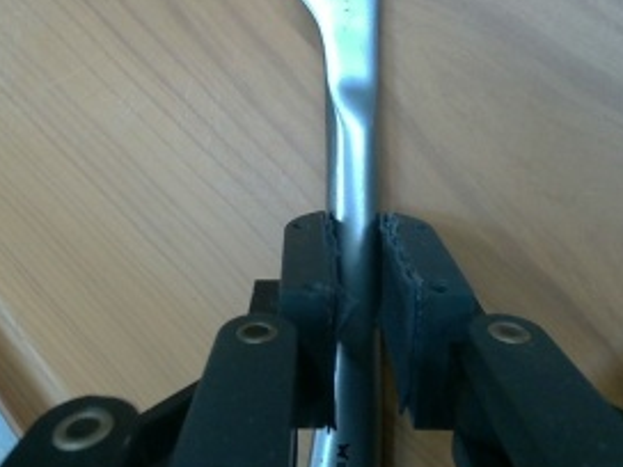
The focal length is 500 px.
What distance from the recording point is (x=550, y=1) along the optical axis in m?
0.100

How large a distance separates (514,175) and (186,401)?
0.250ft

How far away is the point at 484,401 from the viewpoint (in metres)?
0.062

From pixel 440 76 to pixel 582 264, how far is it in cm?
4.8

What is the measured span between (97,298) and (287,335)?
0.094 metres

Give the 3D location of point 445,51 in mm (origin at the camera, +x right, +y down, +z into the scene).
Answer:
(29, -39, 107)

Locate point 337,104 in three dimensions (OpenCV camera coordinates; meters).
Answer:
(0.005, -0.024, 0.094)

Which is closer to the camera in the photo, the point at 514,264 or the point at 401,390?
the point at 401,390

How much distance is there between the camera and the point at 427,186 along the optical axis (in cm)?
10.8

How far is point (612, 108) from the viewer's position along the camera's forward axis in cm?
9.6

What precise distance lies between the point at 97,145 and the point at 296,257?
90 mm

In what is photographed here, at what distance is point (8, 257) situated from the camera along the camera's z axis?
15.4 centimetres

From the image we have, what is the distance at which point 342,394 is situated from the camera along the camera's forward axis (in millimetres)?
92

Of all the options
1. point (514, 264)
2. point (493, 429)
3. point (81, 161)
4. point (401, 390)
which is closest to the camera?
point (493, 429)

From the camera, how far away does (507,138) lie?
4.03 inches

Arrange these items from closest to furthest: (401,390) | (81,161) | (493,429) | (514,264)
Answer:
(493,429) → (401,390) → (514,264) → (81,161)

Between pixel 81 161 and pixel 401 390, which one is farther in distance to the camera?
pixel 81 161

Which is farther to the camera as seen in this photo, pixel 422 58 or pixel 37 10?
pixel 37 10

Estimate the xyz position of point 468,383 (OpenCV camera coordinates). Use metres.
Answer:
(0.022, 0.021, 0.070)

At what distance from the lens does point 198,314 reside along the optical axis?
0.426 feet

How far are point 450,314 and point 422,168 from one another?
4.6cm

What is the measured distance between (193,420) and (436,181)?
0.241 feet

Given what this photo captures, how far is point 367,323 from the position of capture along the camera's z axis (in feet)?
0.303
